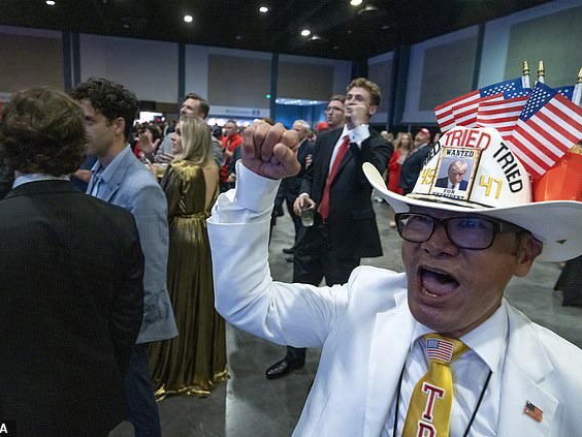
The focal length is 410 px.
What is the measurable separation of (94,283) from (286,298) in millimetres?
631

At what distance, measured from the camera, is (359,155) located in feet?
7.99

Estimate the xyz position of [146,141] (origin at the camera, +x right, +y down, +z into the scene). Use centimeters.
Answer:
(-179, -95, 500)

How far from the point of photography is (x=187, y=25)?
42.2 feet

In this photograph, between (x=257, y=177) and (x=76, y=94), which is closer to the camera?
(x=257, y=177)

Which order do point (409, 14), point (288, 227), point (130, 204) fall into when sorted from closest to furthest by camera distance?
point (130, 204)
point (288, 227)
point (409, 14)

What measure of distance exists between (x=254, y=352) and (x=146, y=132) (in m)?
3.11

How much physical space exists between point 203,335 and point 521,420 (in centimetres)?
207

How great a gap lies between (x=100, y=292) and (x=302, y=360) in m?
1.90

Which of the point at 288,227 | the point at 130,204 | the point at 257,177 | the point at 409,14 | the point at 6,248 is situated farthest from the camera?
the point at 409,14

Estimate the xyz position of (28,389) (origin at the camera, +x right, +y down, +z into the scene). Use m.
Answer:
(-0.76, 0.49, 1.17)

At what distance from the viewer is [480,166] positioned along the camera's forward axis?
2.91 feet

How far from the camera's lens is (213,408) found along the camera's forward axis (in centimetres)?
243

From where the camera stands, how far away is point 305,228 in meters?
2.86

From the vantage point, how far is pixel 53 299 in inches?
46.4

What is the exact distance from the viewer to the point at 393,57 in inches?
605

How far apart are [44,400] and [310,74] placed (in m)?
18.1

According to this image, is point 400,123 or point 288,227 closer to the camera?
point 288,227

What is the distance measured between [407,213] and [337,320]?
0.35 m

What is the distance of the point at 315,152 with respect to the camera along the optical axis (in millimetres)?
2927

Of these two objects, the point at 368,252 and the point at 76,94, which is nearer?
the point at 76,94

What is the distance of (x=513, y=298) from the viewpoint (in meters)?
4.31

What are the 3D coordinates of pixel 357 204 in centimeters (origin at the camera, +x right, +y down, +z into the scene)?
(44, -10, 269)
